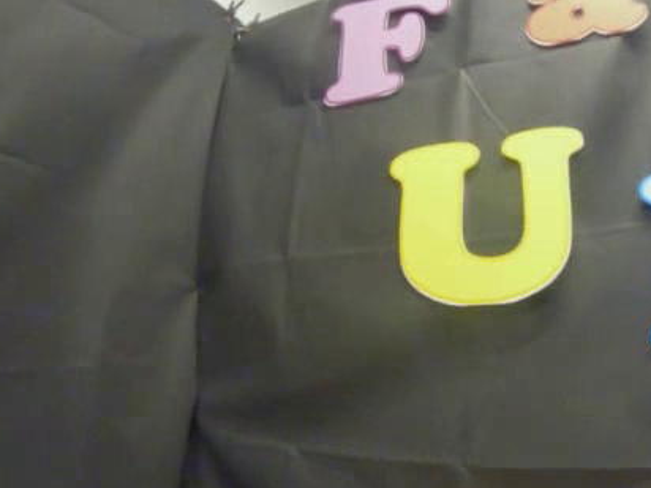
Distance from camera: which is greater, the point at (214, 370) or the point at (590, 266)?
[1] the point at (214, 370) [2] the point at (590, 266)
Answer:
[1]
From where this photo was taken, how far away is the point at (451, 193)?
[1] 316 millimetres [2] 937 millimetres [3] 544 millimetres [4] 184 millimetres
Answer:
[2]
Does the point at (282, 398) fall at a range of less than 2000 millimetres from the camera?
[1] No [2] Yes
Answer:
[2]
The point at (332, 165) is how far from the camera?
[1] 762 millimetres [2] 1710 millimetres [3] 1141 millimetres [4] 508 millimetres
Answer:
[3]
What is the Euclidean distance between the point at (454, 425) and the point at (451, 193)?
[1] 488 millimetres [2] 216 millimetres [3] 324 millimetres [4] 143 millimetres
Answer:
[1]
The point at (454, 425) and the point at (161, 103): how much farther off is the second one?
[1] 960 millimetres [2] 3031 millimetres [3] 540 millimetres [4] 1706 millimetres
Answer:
[3]
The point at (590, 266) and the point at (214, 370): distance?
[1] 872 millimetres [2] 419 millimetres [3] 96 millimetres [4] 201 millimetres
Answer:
[1]
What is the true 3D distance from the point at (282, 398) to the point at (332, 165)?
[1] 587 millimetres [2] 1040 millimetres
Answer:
[1]
